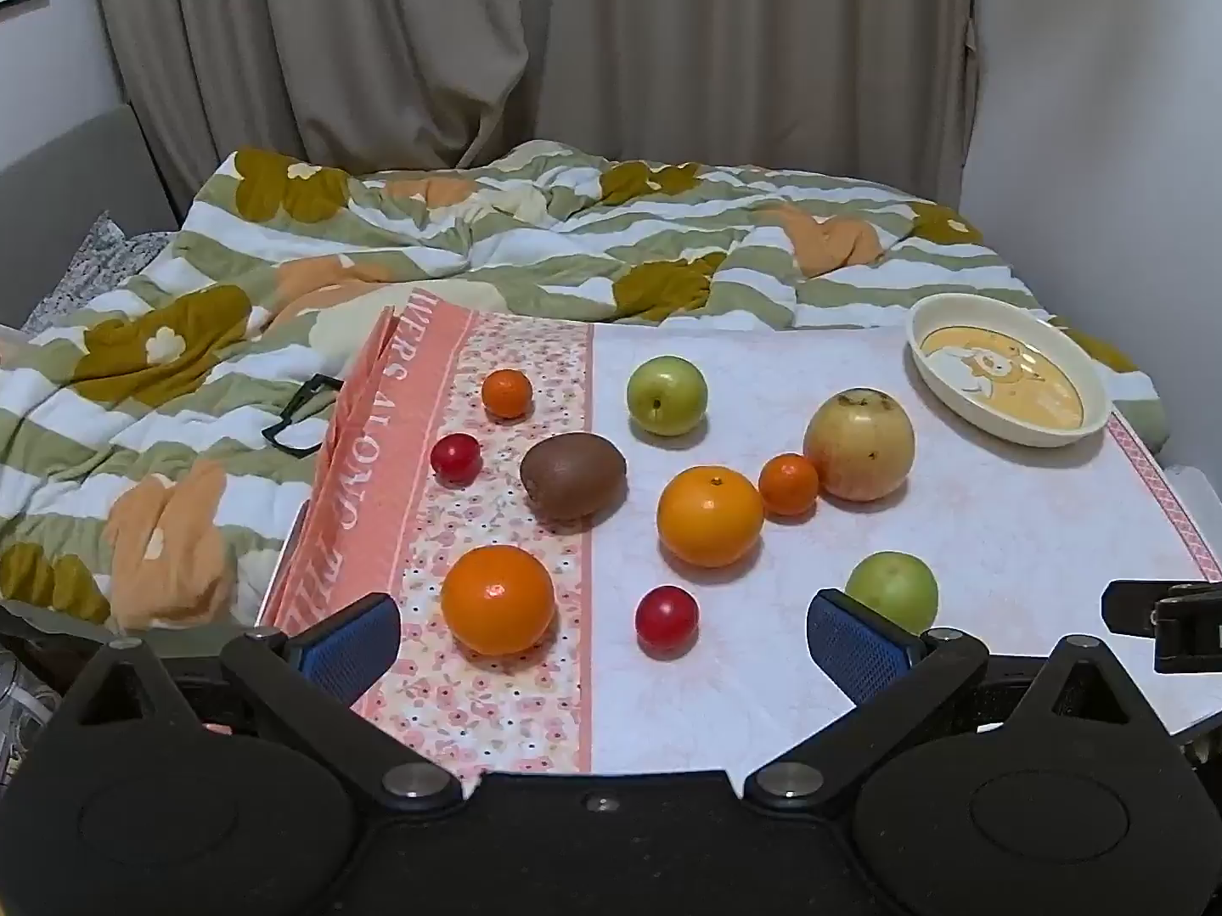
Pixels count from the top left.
1. The direction from the cream plate seen at (x=996, y=365) to the green fruit seen at (x=892, y=583) in the image: down or up?
down
2. where is the cream plate seen at (x=996, y=365) relative to the kiwi seen at (x=571, y=476) in camera left/right, up/down, forward/back terms?
right 36.9 cm, then up 9.2 cm, then forward 12.1 cm
3. In the picture, would the kiwi be moved right or left to get to the green fruit seen at (x=892, y=583)?
right
